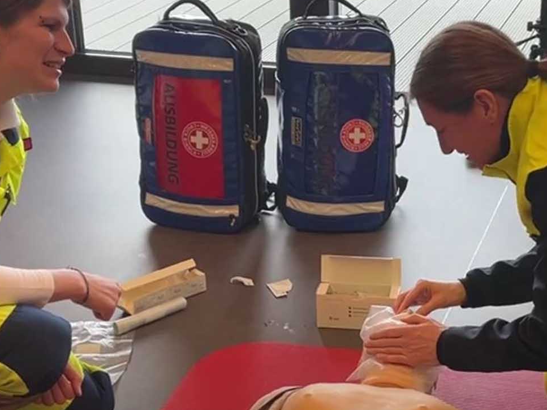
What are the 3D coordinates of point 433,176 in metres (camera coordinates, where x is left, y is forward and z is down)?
(-0.50, 3.29, -0.09)

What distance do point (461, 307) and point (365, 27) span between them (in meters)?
0.99

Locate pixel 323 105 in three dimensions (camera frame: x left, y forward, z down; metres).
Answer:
(-0.13, 2.84, -0.27)

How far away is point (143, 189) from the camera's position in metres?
3.04

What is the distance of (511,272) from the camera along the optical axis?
6.36 feet

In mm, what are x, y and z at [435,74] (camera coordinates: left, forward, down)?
(-247, 1611, -199)

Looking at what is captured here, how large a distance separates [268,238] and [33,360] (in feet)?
3.91

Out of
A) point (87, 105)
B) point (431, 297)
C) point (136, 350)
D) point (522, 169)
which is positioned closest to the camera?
point (522, 169)

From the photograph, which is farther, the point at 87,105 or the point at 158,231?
the point at 87,105

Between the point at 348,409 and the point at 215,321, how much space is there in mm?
877

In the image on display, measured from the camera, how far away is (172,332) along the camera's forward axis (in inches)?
97.0

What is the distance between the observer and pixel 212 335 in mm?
2442

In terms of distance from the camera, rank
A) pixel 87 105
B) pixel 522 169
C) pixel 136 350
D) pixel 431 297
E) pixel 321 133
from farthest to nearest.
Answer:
pixel 87 105
pixel 321 133
pixel 136 350
pixel 431 297
pixel 522 169

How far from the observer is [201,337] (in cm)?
244

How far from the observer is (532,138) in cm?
161

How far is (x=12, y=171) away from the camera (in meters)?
2.06

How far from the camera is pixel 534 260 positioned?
190 cm

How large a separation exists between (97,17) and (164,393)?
272cm

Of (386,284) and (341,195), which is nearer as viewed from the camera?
(386,284)

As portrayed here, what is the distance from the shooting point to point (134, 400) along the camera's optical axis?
2209mm

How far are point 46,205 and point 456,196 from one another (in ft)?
3.97

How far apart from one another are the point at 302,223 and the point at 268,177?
42cm
